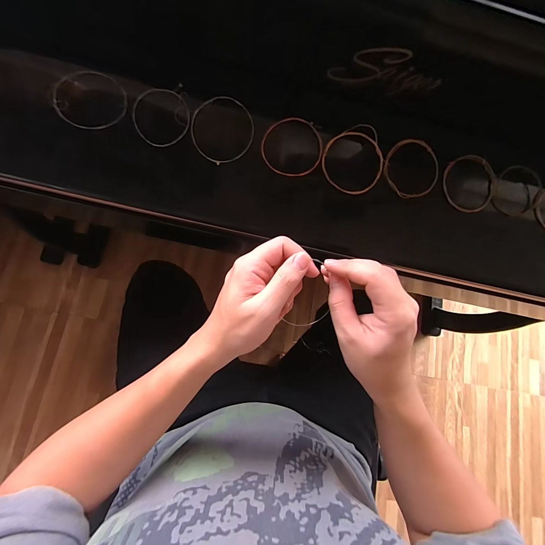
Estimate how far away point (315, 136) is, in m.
0.33
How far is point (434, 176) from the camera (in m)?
0.35
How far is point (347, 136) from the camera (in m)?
0.33
